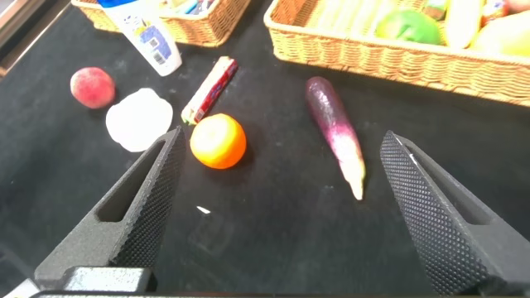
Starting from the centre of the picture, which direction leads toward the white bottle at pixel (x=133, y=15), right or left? left
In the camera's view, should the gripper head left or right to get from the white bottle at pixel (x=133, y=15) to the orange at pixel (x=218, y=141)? right
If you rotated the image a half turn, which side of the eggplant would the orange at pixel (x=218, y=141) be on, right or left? right
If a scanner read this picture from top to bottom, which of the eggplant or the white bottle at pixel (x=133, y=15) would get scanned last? the eggplant
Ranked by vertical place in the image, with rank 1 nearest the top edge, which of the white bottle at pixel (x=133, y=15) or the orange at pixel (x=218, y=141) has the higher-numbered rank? the orange
